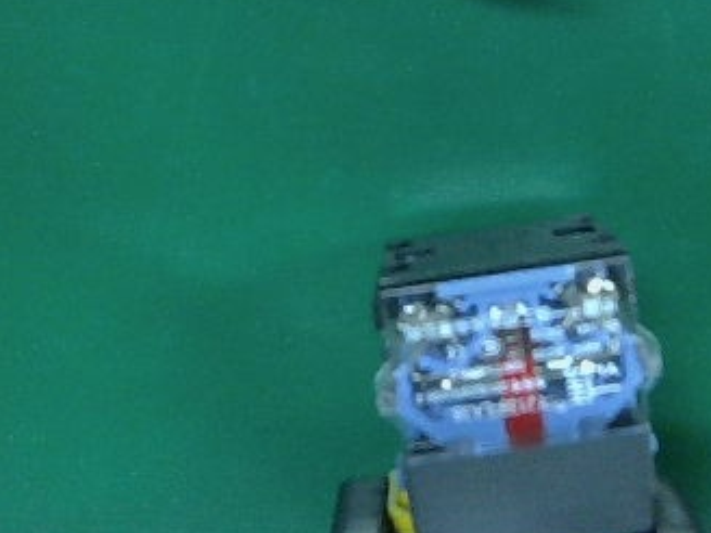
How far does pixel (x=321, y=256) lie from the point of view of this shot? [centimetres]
16 cm
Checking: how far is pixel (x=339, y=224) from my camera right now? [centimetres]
16 cm
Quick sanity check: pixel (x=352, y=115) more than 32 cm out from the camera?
no
